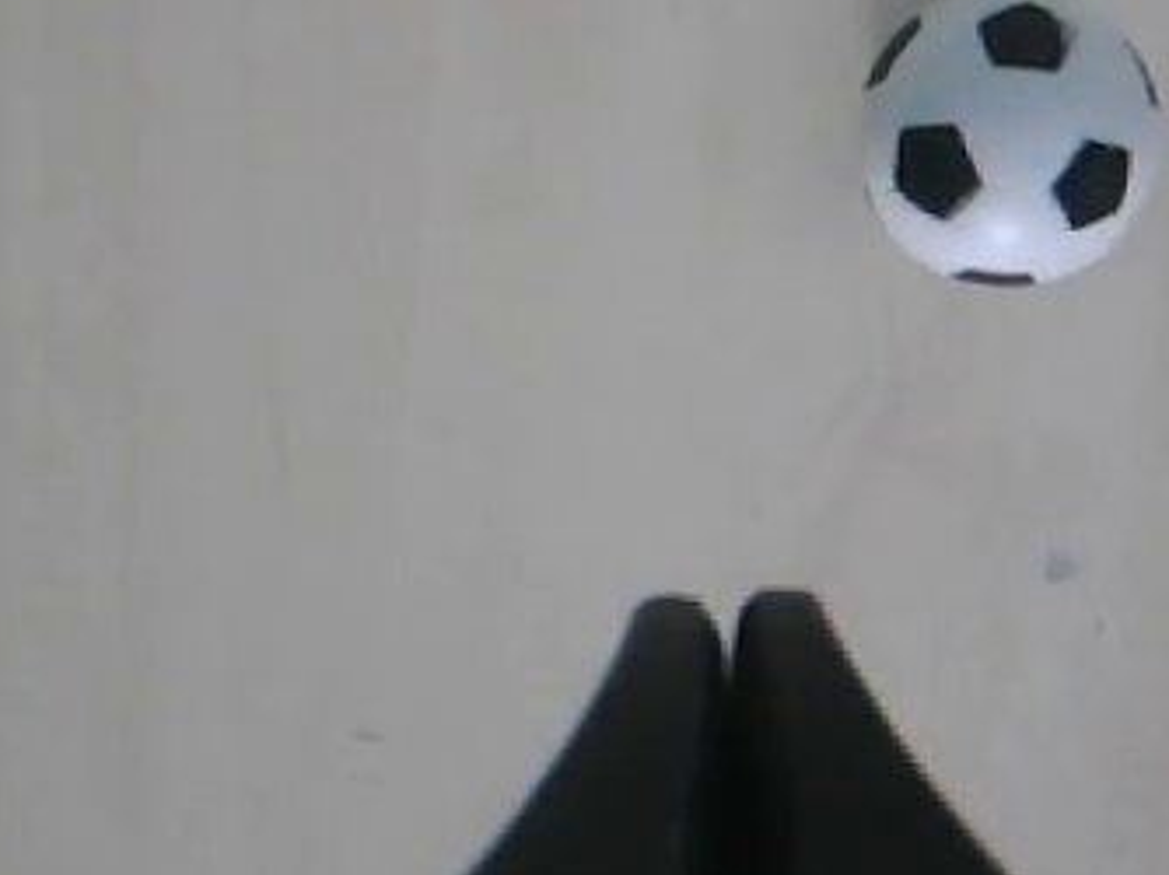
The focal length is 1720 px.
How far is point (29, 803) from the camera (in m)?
0.206
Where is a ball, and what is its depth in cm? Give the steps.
Position in the image: (1009, 103)
Edges: (866, 136), (1160, 136)
Apparent size = 1160 - 866 = 294 px
Physical size: about 3.3 cm
Distance = focal length * physical size / apparent size = 1720 * 3.3 / 294 = 19.3 cm
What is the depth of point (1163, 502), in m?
0.241
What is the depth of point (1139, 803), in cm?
24.8
